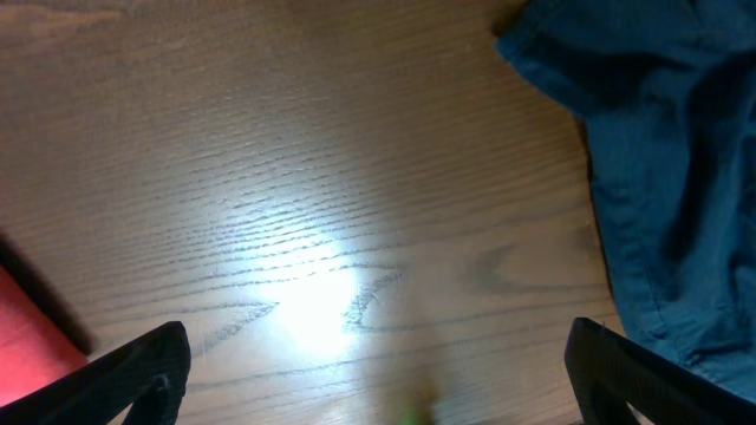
How far must the arm move sideways so the gripper is aligned with the navy garment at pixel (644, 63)? Reply in plain English.
=> 15.2 centimeters to the right, approximately.
Does the TCP fall short of the navy garment after 7 centimeters along its heading? True or false?
=> True.
